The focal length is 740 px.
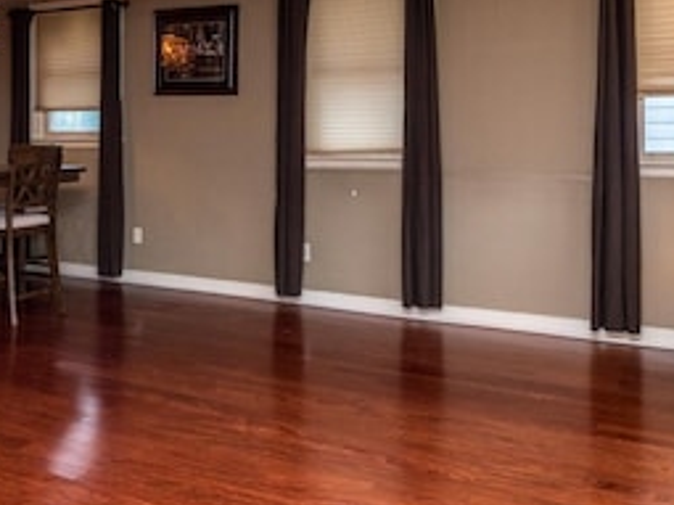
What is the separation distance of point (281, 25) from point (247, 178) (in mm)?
1127

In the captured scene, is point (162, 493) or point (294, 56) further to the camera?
point (294, 56)

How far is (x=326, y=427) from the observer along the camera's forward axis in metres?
3.04

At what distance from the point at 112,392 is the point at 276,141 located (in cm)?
235

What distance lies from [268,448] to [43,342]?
1.84 meters

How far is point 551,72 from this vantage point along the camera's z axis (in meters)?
4.37

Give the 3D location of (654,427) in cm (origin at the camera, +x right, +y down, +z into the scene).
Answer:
(121, 64, 317)

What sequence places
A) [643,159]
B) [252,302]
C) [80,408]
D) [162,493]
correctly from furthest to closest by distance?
1. [252,302]
2. [643,159]
3. [80,408]
4. [162,493]

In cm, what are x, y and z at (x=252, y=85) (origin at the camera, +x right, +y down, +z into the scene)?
(-62, -121, 519)

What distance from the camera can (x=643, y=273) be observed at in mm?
4360

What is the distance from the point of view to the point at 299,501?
2417mm

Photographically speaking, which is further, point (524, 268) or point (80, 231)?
point (80, 231)

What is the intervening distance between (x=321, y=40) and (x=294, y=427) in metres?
2.85

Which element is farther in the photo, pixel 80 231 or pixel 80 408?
pixel 80 231

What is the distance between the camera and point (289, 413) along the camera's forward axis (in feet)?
10.4

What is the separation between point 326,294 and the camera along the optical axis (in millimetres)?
5150

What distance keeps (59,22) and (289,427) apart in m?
4.25

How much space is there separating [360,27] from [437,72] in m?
0.64

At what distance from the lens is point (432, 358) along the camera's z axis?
4.03m

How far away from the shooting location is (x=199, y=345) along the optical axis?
13.5ft

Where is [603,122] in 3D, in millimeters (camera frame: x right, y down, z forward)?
(1428, -729, 4139)

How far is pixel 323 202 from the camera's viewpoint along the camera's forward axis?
510 cm

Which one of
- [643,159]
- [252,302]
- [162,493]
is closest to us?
[162,493]
